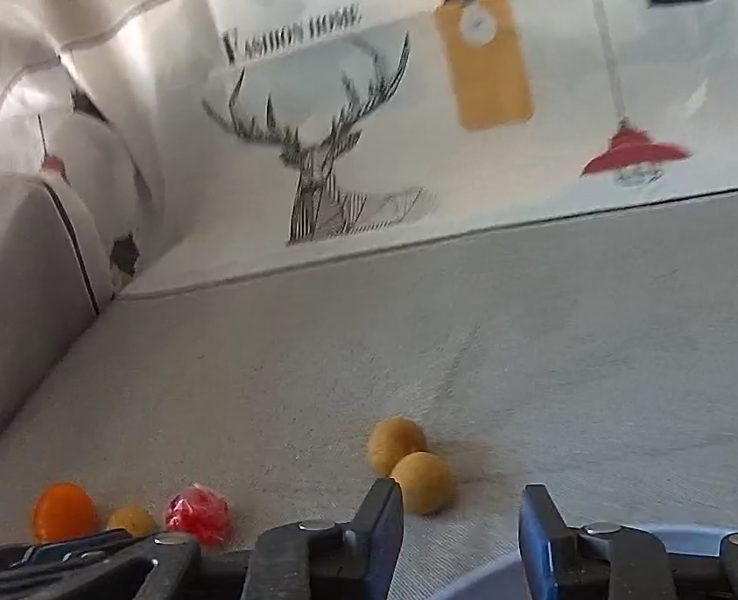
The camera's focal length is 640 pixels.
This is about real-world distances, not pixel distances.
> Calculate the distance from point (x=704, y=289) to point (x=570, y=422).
11.4cm
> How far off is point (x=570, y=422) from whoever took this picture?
28.3cm
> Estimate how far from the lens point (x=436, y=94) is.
52.2cm
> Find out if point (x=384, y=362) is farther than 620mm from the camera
No
